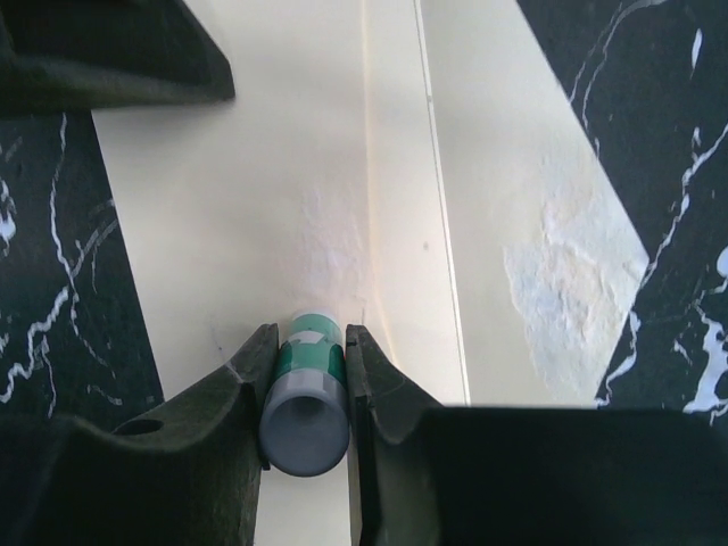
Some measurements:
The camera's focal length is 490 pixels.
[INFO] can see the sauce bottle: false
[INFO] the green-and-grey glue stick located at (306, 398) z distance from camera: 10.8 centimetres
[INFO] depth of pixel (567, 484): 3.1 centimetres
